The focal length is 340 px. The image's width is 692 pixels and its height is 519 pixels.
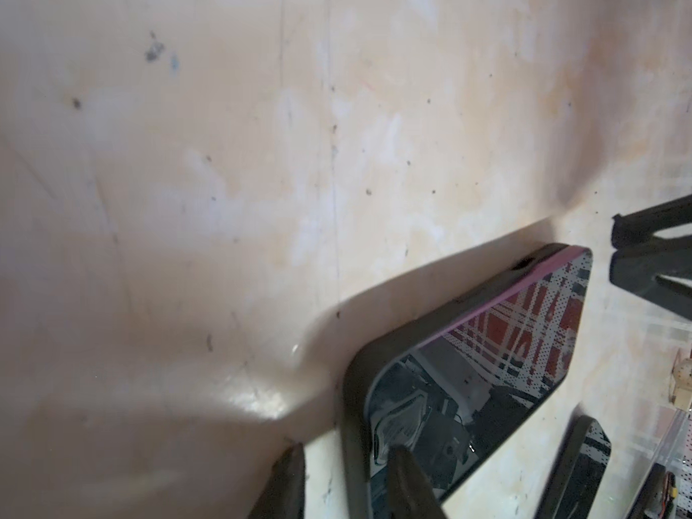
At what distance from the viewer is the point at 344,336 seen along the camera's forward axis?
10.1 centimetres

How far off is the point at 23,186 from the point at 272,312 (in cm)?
5.1

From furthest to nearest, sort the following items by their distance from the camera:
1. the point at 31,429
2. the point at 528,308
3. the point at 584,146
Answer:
the point at 584,146
the point at 528,308
the point at 31,429

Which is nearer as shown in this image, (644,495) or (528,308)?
(528,308)

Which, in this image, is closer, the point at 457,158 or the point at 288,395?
the point at 288,395

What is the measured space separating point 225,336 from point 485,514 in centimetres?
17.2

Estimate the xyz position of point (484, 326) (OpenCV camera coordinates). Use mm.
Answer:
(51, 23, 125)

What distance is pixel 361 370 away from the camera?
0.100 m

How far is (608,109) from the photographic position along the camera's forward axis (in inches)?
7.74

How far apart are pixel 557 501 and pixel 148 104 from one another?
28.3 centimetres

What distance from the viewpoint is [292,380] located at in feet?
0.304

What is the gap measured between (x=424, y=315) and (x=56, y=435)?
101mm

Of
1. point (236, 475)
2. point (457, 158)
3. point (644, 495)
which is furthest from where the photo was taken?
point (644, 495)

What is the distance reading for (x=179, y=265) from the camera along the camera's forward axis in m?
0.072

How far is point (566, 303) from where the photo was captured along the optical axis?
0.165 metres

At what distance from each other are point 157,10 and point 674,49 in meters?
0.360

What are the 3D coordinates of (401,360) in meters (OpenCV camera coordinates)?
(0.017, 0.028, 0.101)

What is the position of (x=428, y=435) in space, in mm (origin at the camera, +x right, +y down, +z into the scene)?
(29, 57, 116)

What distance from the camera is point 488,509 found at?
173mm

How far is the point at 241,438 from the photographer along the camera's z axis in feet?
0.281

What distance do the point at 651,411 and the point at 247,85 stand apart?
52.9 centimetres

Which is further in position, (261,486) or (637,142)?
(637,142)

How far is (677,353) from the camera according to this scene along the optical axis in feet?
1.444
